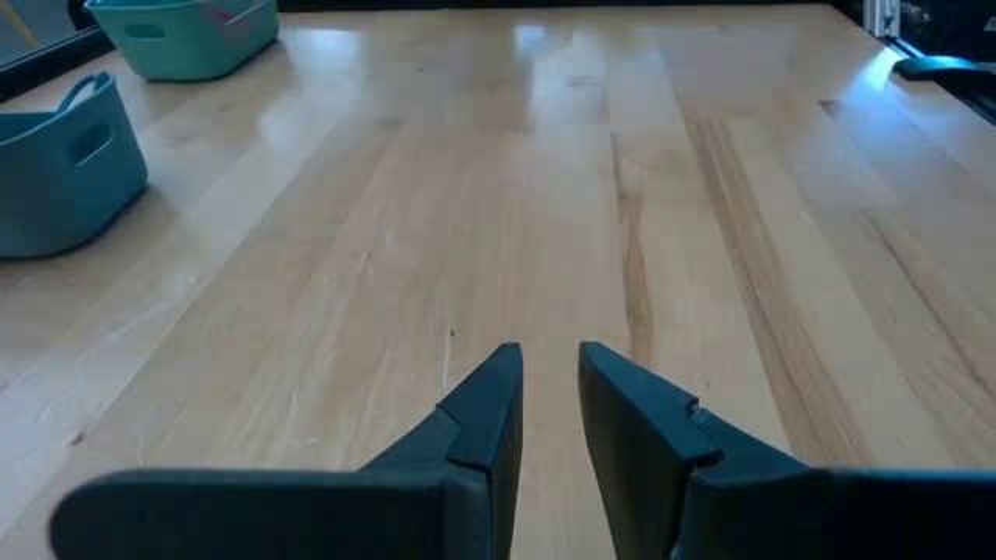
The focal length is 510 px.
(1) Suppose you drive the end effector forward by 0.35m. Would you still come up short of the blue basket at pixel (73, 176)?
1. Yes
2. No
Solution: 2
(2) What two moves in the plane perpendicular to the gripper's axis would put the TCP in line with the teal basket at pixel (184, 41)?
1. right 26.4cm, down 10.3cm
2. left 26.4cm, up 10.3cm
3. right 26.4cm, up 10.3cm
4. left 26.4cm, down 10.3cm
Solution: 2
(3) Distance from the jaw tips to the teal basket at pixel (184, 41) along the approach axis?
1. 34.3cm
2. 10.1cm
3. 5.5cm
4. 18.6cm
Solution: 1
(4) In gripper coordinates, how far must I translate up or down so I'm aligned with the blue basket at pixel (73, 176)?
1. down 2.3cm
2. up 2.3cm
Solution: 2
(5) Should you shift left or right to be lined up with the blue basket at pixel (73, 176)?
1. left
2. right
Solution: 1
